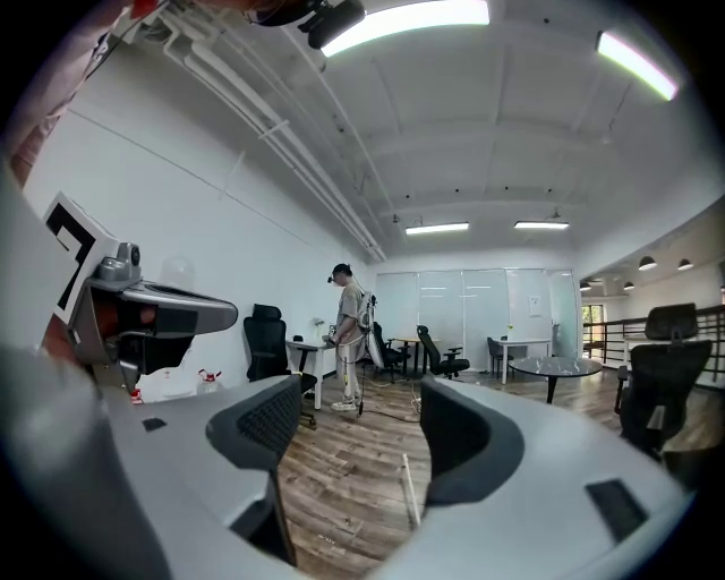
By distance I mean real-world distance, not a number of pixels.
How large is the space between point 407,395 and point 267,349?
1.919 metres

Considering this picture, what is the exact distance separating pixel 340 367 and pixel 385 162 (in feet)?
10.778

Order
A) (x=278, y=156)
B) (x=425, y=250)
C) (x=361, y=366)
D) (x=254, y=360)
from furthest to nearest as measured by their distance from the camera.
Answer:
(x=425, y=250) > (x=361, y=366) > (x=278, y=156) > (x=254, y=360)

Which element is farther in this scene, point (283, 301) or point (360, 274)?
point (360, 274)

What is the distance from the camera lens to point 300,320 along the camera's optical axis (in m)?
2.271

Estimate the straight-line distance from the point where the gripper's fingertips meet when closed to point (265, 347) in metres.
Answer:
1.778

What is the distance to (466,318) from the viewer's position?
350.7cm

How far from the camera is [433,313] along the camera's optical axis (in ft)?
12.541

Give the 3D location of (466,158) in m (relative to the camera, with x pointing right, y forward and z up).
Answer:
(1.771, 2.158, 2.313)

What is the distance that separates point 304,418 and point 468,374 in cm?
324.3

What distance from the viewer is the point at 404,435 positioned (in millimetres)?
1255

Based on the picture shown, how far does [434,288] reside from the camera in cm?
392.5

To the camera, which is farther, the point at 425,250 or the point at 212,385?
the point at 425,250

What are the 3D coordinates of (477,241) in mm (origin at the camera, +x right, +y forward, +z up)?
(2896, 3682, 1322)

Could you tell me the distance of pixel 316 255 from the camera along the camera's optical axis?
104.62 inches

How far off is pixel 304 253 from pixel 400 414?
95.47 inches

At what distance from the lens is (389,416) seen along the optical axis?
1.618 metres

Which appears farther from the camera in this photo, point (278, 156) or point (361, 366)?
point (361, 366)

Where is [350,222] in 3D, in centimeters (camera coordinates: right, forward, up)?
(-18.4, 281.9, 125.1)

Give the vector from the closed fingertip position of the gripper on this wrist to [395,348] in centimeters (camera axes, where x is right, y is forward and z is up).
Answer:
(82.2, 376.8, -120.7)

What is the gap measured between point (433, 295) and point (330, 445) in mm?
3637

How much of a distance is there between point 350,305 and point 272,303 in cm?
92.8

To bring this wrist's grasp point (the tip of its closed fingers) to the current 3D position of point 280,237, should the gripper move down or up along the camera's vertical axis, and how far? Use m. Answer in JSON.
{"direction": "up", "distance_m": 0.771}

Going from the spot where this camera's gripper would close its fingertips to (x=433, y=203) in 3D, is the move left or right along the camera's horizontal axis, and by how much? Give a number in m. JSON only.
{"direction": "right", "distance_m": 1.527}

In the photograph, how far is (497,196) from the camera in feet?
8.760

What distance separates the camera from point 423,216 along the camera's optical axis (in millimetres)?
3711

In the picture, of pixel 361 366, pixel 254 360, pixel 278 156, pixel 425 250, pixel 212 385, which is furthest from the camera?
pixel 425 250
